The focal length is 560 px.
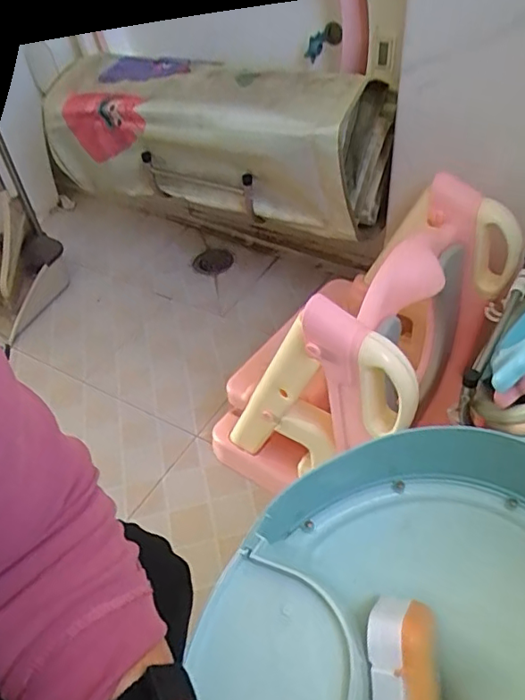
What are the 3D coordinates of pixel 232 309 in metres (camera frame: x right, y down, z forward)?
(-0.069, -0.094, 1.299)

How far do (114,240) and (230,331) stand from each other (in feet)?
1.751

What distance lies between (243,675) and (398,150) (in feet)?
2.938

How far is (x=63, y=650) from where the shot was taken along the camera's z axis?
302 millimetres

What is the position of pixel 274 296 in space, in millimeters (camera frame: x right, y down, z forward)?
(27, -120, 1271)

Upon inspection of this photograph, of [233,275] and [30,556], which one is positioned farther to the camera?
[233,275]

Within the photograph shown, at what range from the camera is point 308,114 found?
0.832 m

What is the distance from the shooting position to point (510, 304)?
2.533 feet

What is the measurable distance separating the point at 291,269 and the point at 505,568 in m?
0.957

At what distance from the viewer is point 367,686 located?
1.568 feet

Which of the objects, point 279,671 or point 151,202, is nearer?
point 279,671

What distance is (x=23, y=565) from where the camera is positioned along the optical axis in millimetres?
316

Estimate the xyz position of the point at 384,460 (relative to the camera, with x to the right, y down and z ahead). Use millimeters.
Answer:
(128, 116, 591)

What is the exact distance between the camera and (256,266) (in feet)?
4.638

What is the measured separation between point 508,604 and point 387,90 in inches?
29.00

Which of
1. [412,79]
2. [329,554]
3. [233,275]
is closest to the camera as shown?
[329,554]

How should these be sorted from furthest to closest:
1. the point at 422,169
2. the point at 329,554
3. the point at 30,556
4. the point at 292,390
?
1. the point at 422,169
2. the point at 292,390
3. the point at 329,554
4. the point at 30,556

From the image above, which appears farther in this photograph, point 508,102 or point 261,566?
point 508,102

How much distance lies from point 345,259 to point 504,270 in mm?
563

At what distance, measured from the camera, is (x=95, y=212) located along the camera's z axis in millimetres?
1642

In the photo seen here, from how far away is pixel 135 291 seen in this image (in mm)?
1375

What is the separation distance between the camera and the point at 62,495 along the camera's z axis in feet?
1.108

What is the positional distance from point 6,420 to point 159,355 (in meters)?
0.944
